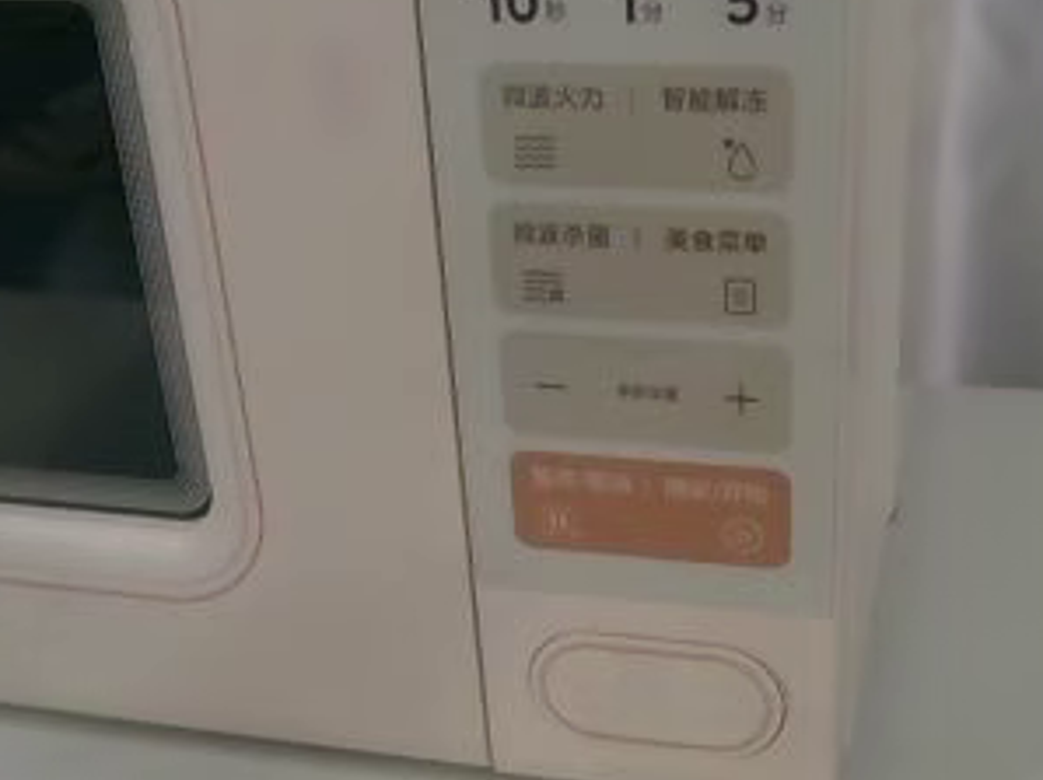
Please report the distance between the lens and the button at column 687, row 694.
305 mm
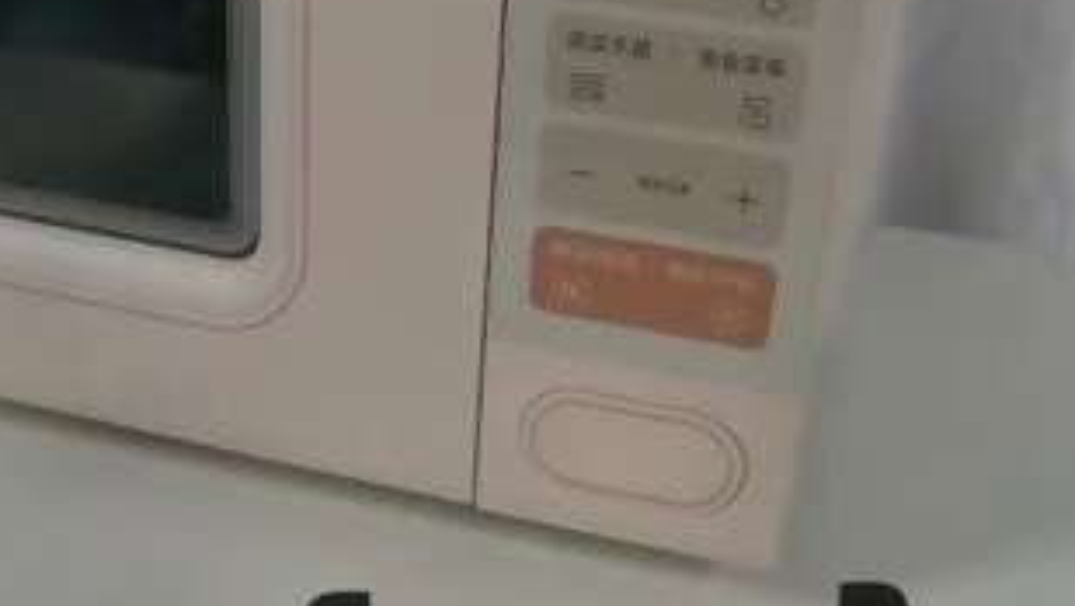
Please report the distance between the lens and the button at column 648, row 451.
348 mm
